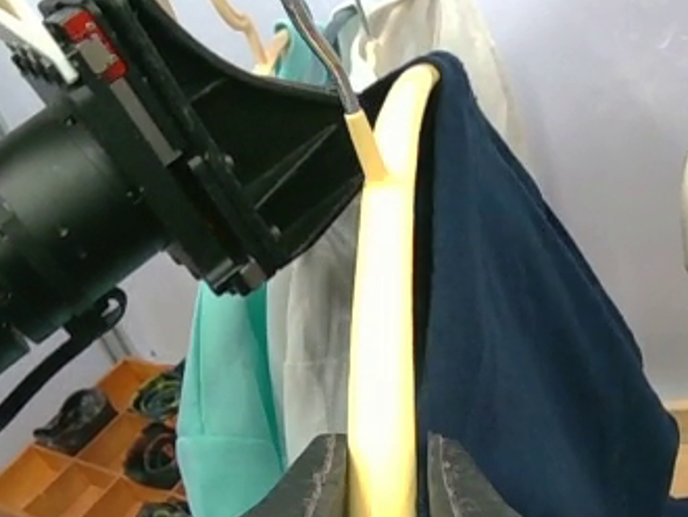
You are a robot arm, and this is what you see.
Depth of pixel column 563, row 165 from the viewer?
About 74.7 cm.
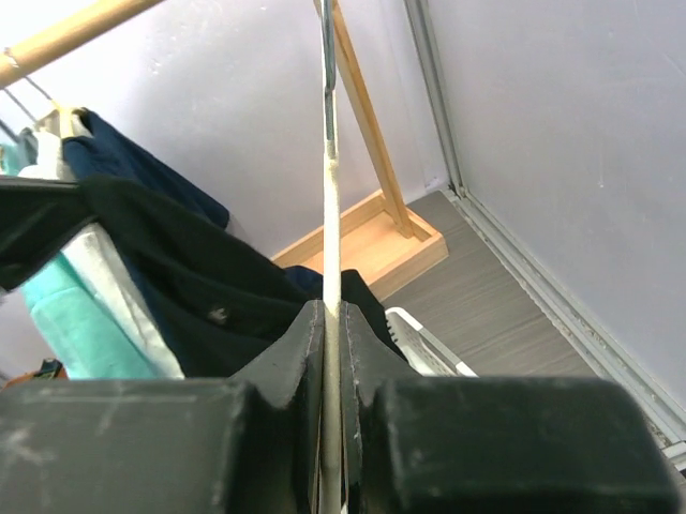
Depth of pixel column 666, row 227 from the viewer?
About 41.0 cm.
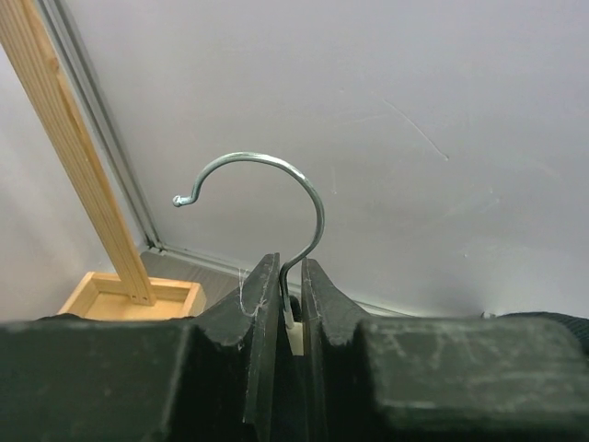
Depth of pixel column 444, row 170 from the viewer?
About 49.9 cm.
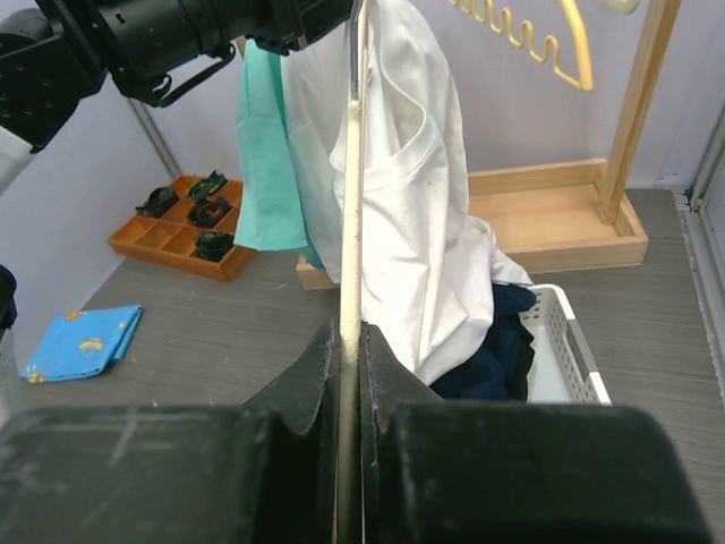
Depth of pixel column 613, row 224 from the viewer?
About 76.5 cm.
